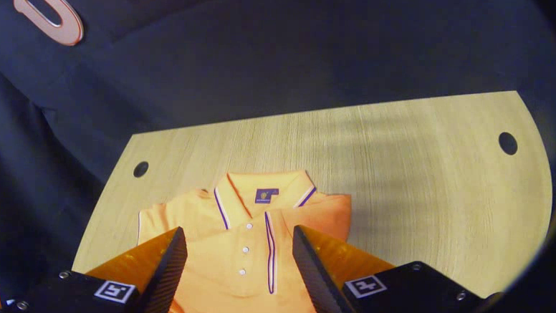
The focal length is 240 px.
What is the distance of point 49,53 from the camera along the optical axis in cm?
28.3

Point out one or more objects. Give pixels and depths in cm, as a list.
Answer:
- wooden table [415,172]: 30.9 cm
- orange shirt [238,272]: 28.8 cm

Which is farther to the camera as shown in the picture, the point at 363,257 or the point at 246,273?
the point at 246,273

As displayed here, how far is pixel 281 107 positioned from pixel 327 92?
0.329 feet

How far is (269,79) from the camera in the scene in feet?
1.215

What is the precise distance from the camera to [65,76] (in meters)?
0.359

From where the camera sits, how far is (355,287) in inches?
2.95

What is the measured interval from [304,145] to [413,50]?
259 millimetres

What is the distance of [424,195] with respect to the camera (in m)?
0.284

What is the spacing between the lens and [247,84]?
384 millimetres

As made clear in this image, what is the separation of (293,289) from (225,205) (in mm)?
184

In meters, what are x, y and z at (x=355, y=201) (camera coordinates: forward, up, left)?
(0.318, -0.074, -0.113)

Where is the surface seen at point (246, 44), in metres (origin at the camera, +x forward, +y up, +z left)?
(0.298, 0.185, 0.040)

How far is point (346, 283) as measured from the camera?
7.9 centimetres

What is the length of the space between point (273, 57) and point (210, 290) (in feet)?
1.318

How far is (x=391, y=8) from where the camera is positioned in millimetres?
209

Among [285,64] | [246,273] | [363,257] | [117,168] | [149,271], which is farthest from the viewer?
[117,168]

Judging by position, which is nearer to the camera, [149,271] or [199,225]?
[149,271]
